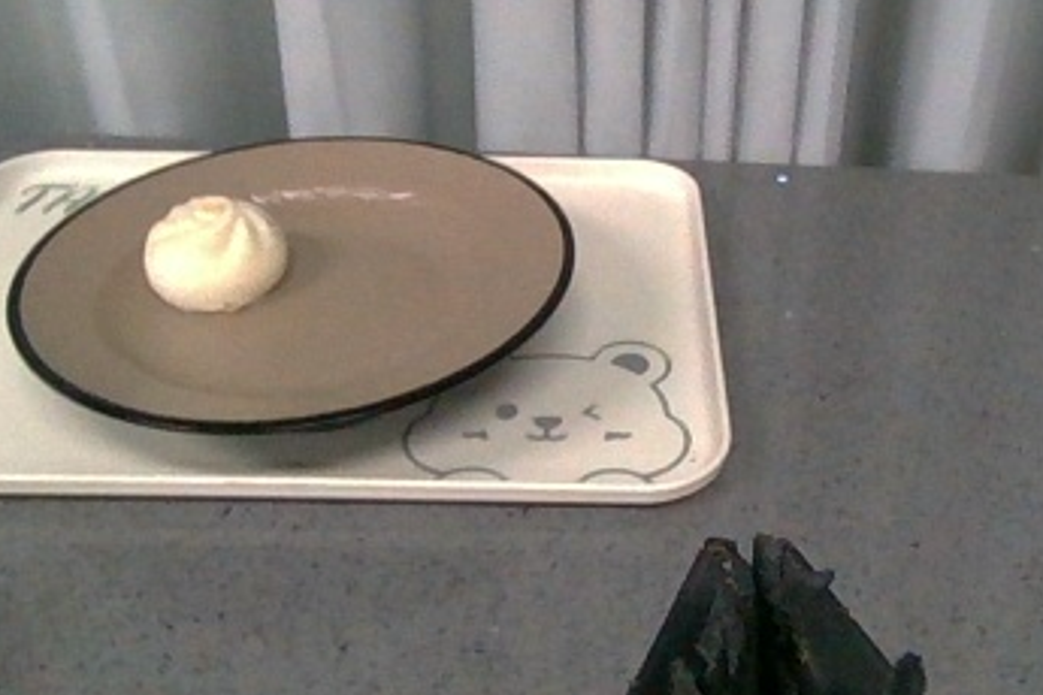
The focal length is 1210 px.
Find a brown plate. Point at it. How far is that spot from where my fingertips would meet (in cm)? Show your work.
Where the fingertips would meet: at (715, 572), depth: about 10.0 cm
Brown plate: at (427, 249), depth: about 55.2 cm
Forward = object depth - fingertip depth = 55.2 - 10.0 = 45.2 cm
Right of the fingertips: about -9.6 cm
Down from the fingertips: about -4.6 cm
Distance = sqrt(forward^2 + right^2 + down^2) = sqrt(45.2^2 + (-9.6)^2 + (-4.6)^2) = 46.4 cm
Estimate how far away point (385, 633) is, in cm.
38.8
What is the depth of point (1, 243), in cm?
59.7
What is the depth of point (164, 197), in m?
0.557
